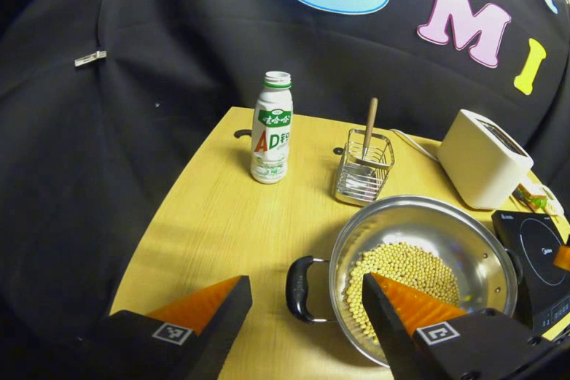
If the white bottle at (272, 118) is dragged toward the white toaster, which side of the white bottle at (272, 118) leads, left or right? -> right
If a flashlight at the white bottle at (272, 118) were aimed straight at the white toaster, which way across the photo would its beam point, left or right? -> right
